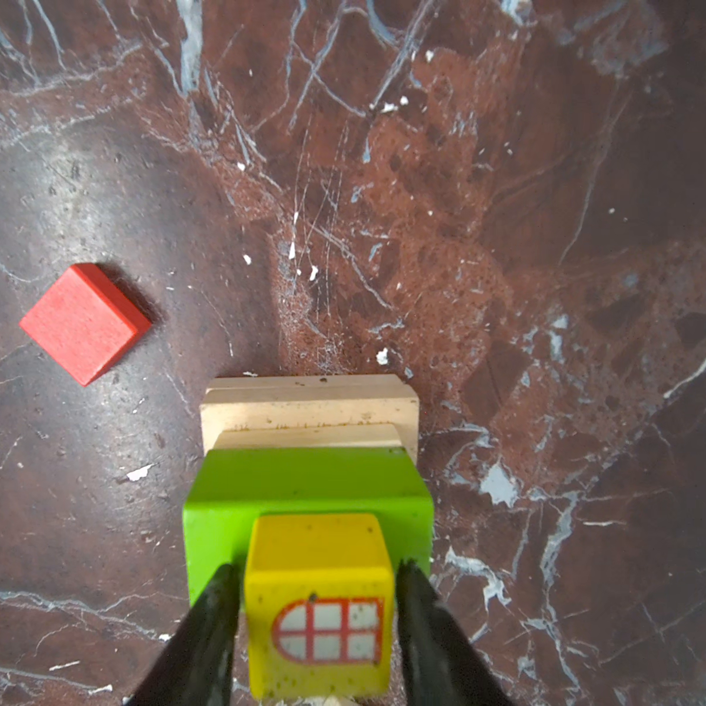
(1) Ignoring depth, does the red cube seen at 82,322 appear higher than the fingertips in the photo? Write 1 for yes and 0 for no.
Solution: 1.
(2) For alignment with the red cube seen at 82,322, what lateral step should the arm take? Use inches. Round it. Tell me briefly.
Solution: 3 in to the left, more or less.
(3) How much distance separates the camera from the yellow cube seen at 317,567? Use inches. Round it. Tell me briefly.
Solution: That's 3 in.
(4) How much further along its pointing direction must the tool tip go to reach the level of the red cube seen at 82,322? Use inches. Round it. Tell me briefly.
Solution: Roughly 3 in.
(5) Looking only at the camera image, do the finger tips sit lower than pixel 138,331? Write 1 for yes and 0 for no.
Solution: 1.
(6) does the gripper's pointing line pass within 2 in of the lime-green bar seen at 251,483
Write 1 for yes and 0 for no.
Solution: 1
